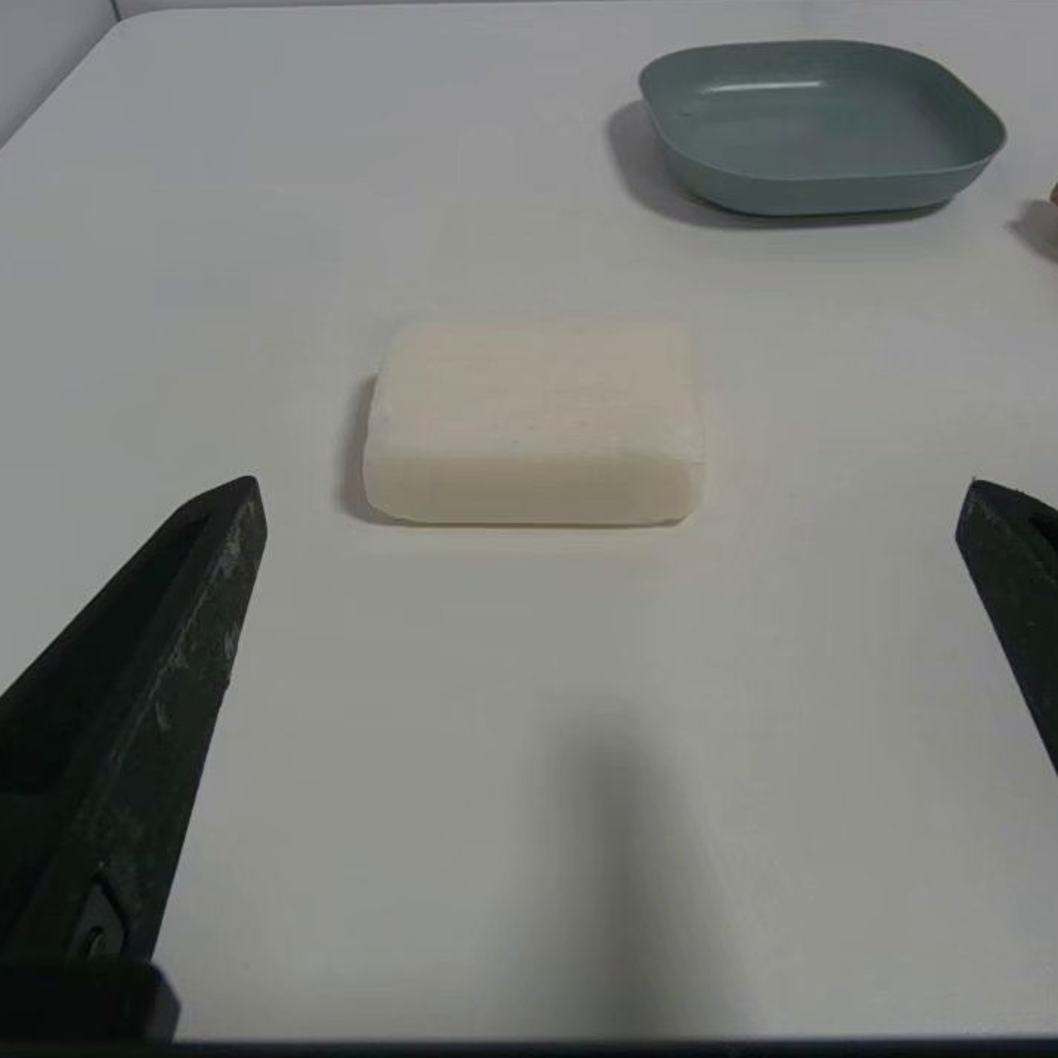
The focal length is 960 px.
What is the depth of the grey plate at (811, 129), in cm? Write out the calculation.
Actual size ≈ 13.4 cm
Edges: (659, 135), (998, 118)
Size in pixels = sqrt((998 - 659)^2 + (135 - 118)^2) = 339 px
Depth = focal length * actual size / size in pixels = 960 * 13.4 / 339 = 37.9 cm
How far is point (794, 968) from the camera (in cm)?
16.8
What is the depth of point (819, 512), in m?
0.25
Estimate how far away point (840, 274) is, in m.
0.33
